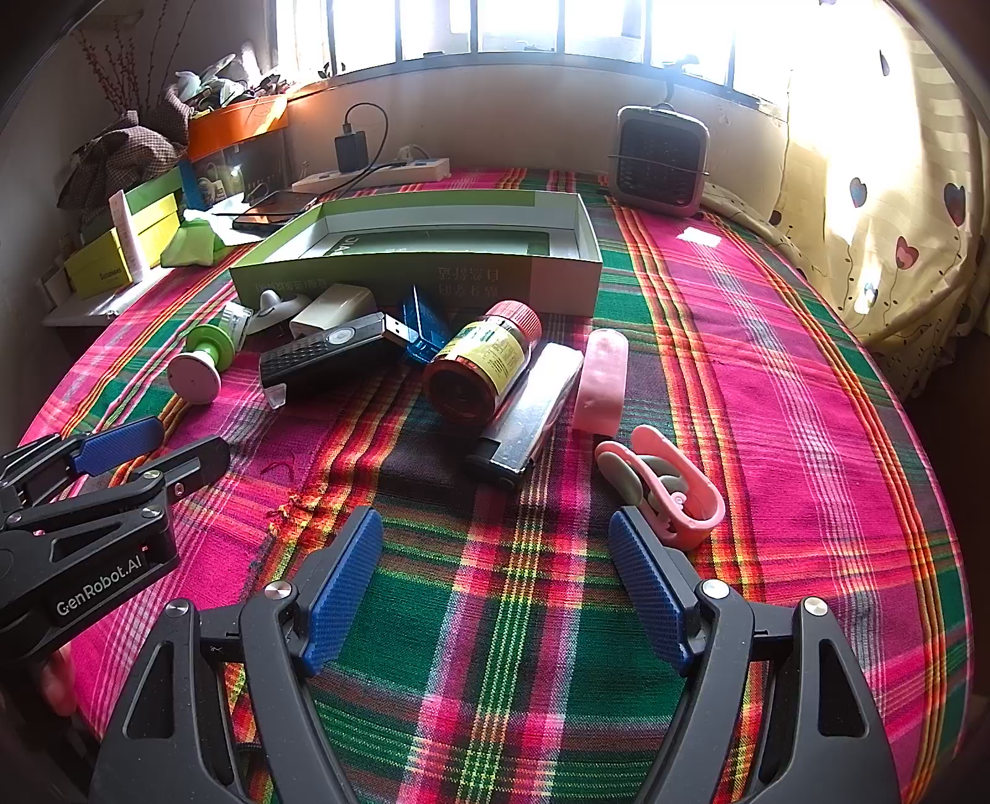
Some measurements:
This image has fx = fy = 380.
Input: In this picture, how far from the camera is the pink tube? (Unit: m) Tell me briefly.
Output: It's 0.138 m away.
Input: Any idea how wide the pill bottle is? (Unit: m) Tell me briefly.
Output: I'd put it at 0.029 m.
Input: I need to know which of the pink clip and the black lighter is farther from the camera. Tell me briefly.
Output: Farther: the black lighter
Input: How long would a straight line from the pill bottle at [483, 365] to the black lighter at [526, 421] be? (Unit: m) Tell me briefly.
Output: Roughly 0.027 m.
